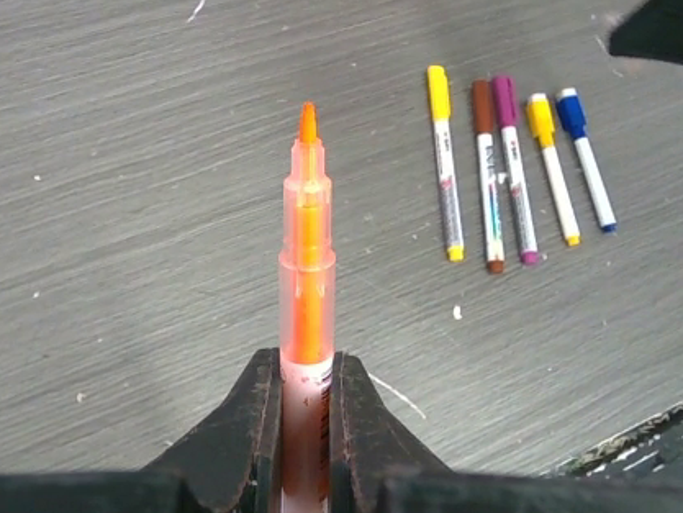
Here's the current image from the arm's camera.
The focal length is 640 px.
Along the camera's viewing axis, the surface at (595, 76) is 50.9 centimetres out.
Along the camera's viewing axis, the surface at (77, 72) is 40.8 centimetres out.
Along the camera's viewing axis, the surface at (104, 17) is 42.4 centimetres out.
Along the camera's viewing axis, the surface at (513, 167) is 45.7 centimetres out.
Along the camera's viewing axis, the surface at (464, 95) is 47.4 centimetres out.
